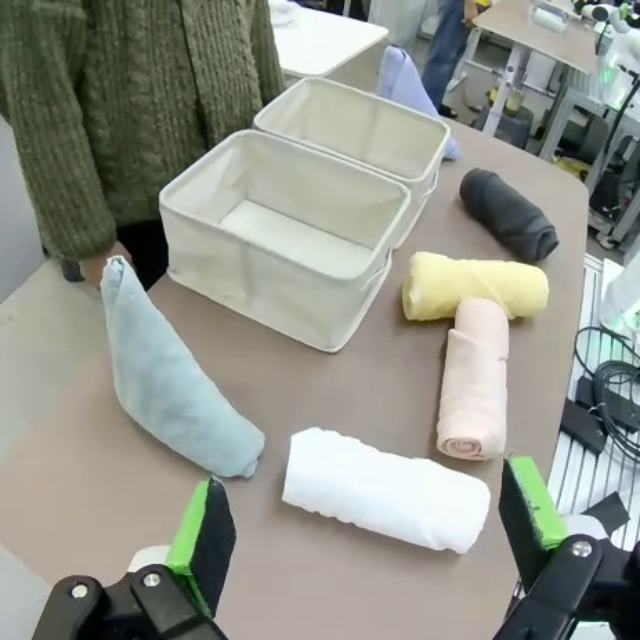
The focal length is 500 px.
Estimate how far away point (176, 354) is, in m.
0.47
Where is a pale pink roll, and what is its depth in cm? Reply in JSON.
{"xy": [472, 427], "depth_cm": 52.9}
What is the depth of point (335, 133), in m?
0.90
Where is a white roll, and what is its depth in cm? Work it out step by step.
Location: (413, 501)
Edge pixels: (373, 530), (396, 454)
Size in the image = √((396 − 373)² + (530 − 454)²) = 79 px
True size ≈ 8.1 cm
Depth = focal length × true size ÷ size in the image = 500 × 8.1 ÷ 79 = 51.3 cm
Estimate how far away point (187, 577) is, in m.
0.10
